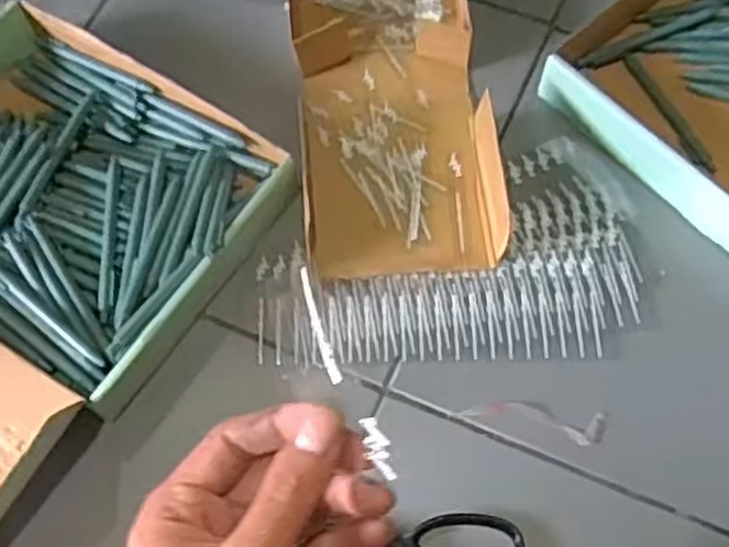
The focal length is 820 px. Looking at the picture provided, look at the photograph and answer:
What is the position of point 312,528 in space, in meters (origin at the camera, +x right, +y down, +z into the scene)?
(-0.021, 0.103, 0.320)

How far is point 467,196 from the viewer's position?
2.345 feet

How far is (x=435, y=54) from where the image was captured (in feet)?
2.523

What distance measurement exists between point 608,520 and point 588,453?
5.2cm

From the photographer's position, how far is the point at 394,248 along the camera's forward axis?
27.35 inches

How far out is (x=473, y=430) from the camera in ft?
2.057

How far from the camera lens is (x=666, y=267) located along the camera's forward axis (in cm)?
68.6

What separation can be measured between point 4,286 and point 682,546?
54.5 cm

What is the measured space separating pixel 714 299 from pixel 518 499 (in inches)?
9.27

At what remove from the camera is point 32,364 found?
0.597 metres

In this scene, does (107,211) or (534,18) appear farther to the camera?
(534,18)

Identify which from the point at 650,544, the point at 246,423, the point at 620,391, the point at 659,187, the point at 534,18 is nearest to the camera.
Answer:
the point at 246,423

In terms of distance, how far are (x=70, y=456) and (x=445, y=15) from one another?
0.523m

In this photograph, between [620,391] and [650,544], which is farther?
[620,391]

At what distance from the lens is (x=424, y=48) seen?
76.9 centimetres

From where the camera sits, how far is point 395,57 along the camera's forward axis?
78.1cm

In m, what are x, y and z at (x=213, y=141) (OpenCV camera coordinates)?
(-0.126, -0.109, 0.703)

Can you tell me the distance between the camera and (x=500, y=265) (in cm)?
68.5

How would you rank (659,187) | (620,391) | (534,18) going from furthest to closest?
1. (534,18)
2. (659,187)
3. (620,391)

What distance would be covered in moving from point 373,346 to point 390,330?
0.81 inches

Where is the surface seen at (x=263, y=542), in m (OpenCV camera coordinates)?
(-0.033, 0.089, 0.262)

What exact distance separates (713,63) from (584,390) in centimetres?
36.9

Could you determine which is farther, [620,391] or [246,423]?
[620,391]
